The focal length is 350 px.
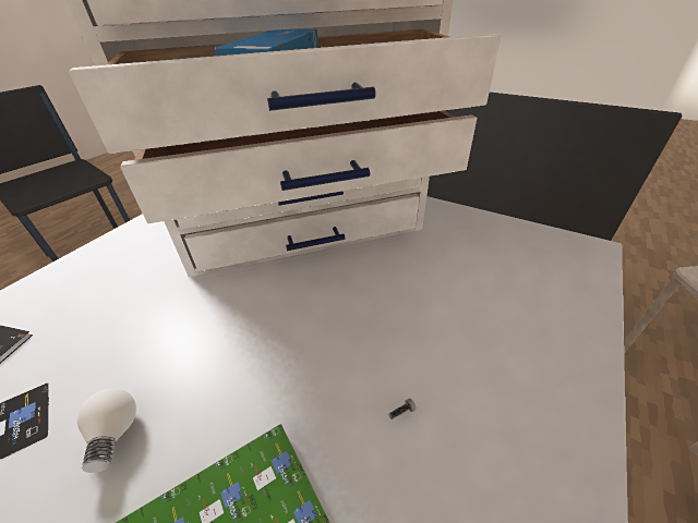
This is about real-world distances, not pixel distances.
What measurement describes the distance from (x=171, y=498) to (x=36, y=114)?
2.250 m

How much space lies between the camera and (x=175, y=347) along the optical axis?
0.510 m

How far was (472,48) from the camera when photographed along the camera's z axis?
1.232ft

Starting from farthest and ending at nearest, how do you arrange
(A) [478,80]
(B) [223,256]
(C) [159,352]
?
(B) [223,256], (C) [159,352], (A) [478,80]

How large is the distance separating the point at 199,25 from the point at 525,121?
2.134 feet

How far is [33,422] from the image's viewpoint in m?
0.428

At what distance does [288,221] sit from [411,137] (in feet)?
0.863

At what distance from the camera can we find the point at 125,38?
40.2cm

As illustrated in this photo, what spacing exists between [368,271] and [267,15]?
1.308 feet

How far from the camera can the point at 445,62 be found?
0.376m

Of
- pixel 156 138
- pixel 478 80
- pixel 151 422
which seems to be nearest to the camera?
pixel 156 138

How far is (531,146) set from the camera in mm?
770

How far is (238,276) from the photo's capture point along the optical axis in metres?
0.625

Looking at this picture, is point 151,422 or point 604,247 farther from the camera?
point 604,247

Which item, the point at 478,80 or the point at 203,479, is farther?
the point at 478,80

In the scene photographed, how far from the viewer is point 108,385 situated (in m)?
0.465

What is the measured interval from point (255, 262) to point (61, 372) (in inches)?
12.55

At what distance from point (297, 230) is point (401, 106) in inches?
11.74

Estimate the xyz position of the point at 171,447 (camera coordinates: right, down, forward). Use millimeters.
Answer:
(-205, 215, 402)

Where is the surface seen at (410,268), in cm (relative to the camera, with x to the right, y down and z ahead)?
(11.1, 1.3, 62.9)

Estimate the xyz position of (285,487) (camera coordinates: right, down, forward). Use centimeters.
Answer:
(-6.3, 22.4, 34.5)

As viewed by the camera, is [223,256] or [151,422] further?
[223,256]

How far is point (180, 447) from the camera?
15.81 inches
